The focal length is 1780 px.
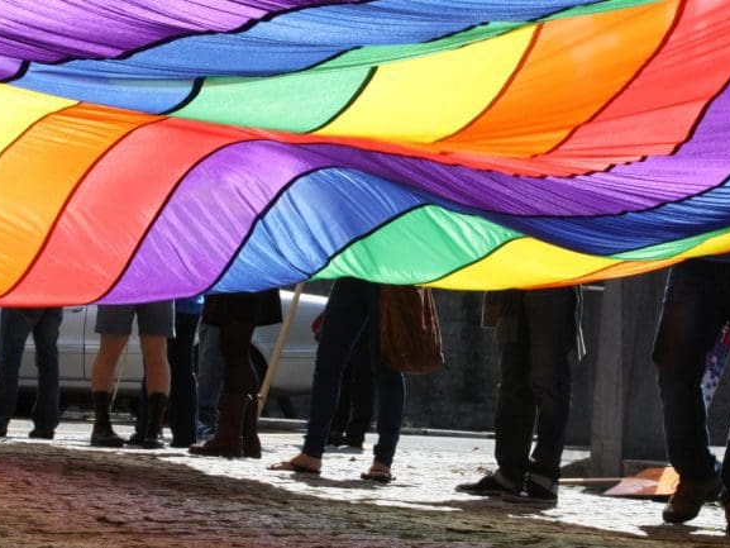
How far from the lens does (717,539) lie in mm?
6790

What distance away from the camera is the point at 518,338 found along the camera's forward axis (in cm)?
830

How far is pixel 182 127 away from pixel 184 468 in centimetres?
183

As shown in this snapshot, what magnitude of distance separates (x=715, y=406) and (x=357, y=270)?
8.57 metres

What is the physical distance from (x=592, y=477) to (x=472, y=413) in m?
7.95

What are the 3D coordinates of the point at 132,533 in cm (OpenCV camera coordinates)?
(-73, 81, 561)

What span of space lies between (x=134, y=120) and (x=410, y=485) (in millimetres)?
2475

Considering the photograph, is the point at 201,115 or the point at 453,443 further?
the point at 453,443

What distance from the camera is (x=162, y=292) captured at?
8416 millimetres

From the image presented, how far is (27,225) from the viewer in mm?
8178

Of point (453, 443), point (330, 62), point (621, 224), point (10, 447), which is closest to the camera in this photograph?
point (330, 62)

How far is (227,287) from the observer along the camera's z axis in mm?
8550

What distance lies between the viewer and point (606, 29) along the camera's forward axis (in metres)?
6.17

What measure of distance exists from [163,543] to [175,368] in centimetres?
554

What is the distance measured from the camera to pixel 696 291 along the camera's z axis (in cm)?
725

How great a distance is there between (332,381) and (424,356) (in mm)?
531

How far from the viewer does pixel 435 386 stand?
698 inches

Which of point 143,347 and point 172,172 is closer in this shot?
point 172,172

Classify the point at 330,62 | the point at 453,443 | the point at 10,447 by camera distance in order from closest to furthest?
the point at 330,62, the point at 10,447, the point at 453,443

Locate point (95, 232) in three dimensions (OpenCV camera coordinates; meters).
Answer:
(-1.24, -0.19, 8.27)

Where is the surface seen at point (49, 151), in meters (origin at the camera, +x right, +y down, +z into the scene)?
(-1.38, -0.54, 7.87)

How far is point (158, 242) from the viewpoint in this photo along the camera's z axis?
8.35 meters
